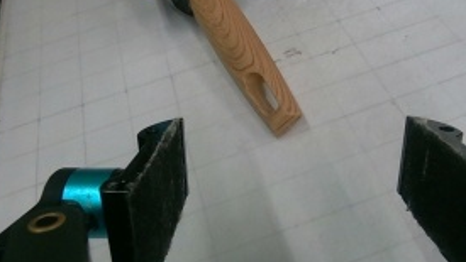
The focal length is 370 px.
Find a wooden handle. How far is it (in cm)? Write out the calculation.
Pixel: (239, 48)
Edge pixels: (218, 53), (254, 31)
Size in the image = sqrt((254 - 218)**2 + (53 - 31)**2) = 42 px
Actual size ~ 2.0 cm
Depth = focal length * actual size / size in the image = 370 * 2.0 / 42 = 17.6 cm
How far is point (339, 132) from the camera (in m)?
0.16
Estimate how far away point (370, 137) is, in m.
0.16
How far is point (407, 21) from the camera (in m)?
0.19
